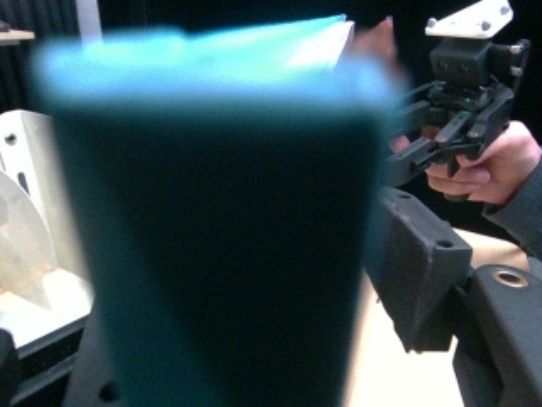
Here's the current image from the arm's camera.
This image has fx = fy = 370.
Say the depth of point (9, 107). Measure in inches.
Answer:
Roughly 70.4 in from the viewpoint.
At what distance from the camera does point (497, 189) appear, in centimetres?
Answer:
34.8 cm from the camera.
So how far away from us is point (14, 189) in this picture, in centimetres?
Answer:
About 25.4 cm from the camera.
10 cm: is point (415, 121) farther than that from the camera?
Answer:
Yes
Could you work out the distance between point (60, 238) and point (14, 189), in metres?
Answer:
Approximately 0.124 m.
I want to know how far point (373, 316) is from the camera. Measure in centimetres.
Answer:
It's about 36.1 cm away.
